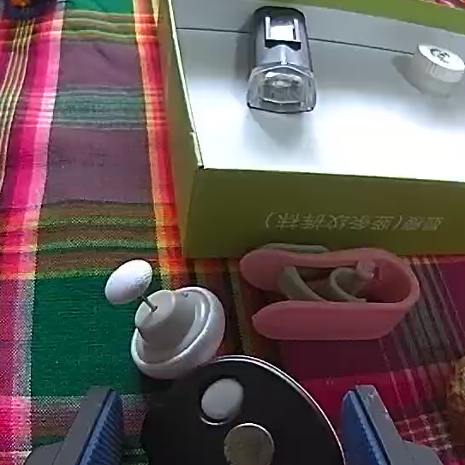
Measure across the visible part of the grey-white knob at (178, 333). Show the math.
Actual size ~ 2.2 cm
Endpoints: (134, 333), (223, 333)
Size in pixels = 223 - 134 = 89 px
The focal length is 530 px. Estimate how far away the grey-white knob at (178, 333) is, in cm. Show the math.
Distance = focal length * actual size / size in pixels = 530 * 2.2 / 89 = 13.1 cm
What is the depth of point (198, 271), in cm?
15.4
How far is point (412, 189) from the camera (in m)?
0.143
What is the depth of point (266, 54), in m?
0.198
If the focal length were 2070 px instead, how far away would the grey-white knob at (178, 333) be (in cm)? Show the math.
Distance = focal length * actual size / size in pixels = 2070 * 2.2 / 89 = 51.2 cm
